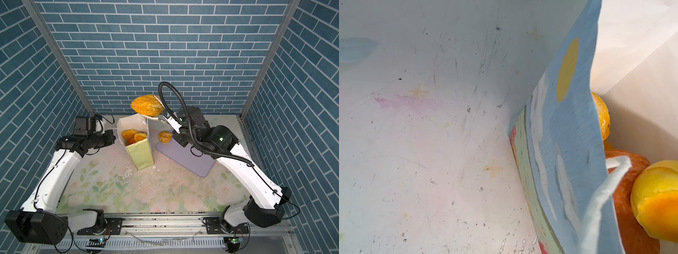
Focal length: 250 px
Operator: Let me know the depth of the point at (346, 168). Measure in millimetres. Number only.
Robot: 341
Operator: Camera-to-point at (388, 185) range? Measure in millimetres. Number only.
Robot: 339
Operator: please estimate depth for the point at (416, 10)
Measure in millimetres. Number only.
Robot: 413
Operator: how far apart the point at (388, 185) and the point at (656, 8)
Measure in millimetres. Number only.
Robot: 332
